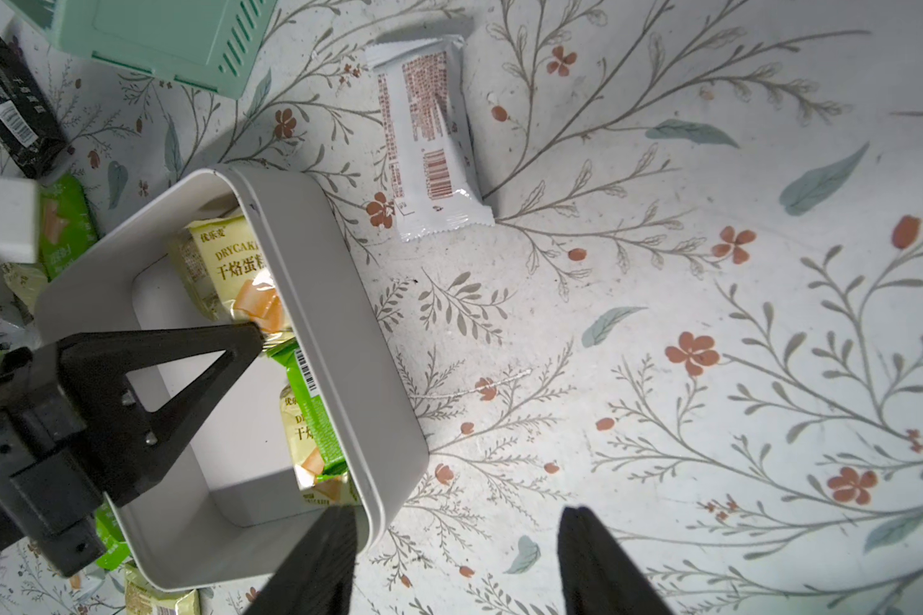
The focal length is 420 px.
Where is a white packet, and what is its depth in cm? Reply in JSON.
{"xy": [419, 69], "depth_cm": 19.2}
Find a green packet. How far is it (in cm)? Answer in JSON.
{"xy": [67, 229], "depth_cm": 30.1}
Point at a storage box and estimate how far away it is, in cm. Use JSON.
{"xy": [216, 526], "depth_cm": 29.6}
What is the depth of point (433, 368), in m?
0.232
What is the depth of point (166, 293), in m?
0.292
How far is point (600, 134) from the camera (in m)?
0.185
